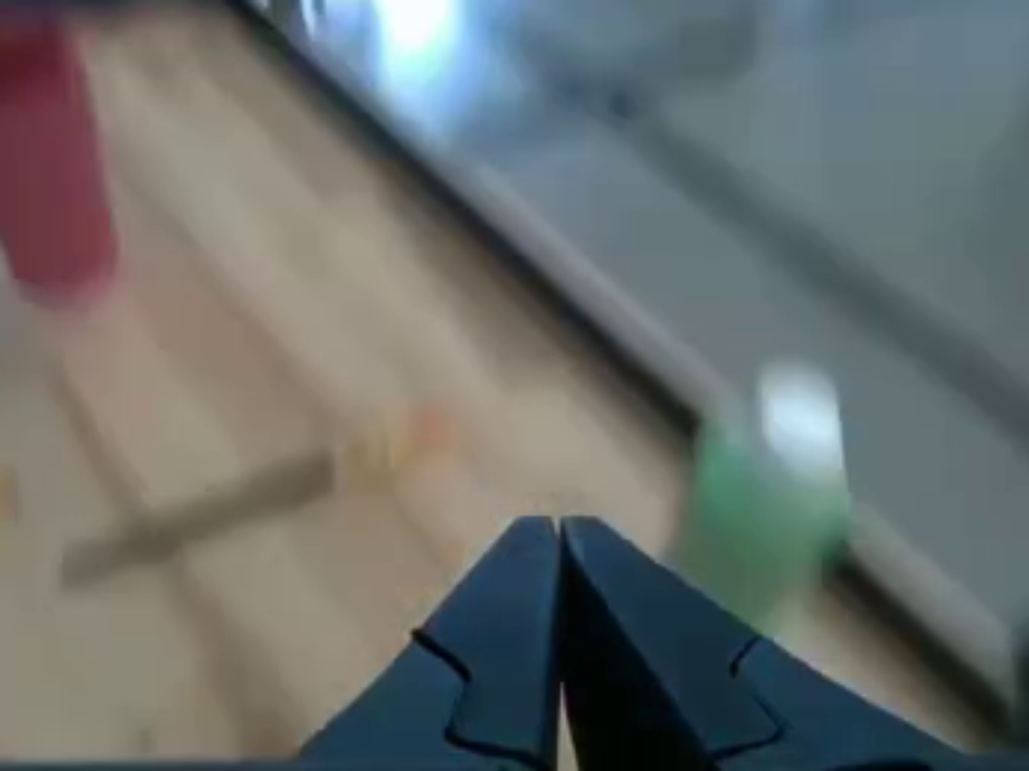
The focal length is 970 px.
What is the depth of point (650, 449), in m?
0.48
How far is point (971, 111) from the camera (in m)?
2.22
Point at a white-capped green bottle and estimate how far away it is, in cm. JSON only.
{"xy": [763, 526], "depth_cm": 29.4}
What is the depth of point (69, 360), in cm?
49.5
